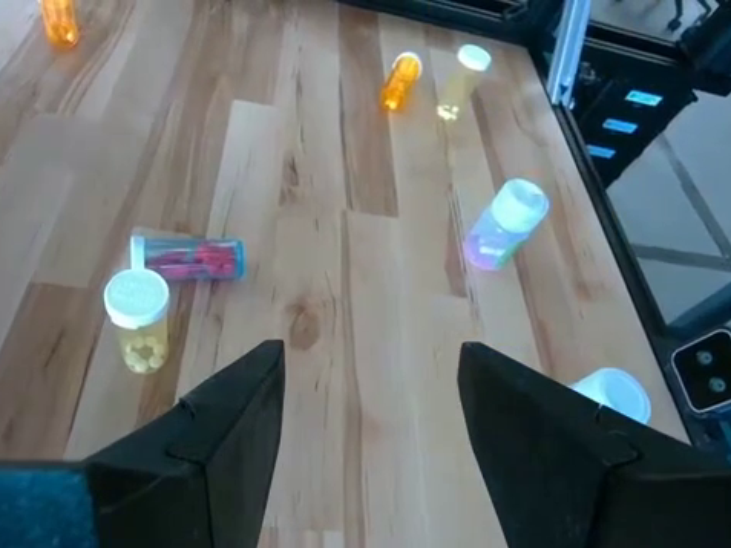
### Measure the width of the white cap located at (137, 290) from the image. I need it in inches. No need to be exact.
About 1 in

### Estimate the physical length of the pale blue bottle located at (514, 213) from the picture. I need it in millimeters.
About 70 mm

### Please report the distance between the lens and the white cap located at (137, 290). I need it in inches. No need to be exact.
About 9 in

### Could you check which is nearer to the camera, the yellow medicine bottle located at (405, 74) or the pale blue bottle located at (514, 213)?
The pale blue bottle

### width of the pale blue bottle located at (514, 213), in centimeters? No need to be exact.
About 3 cm

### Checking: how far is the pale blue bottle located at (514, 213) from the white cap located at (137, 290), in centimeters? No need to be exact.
About 23 cm

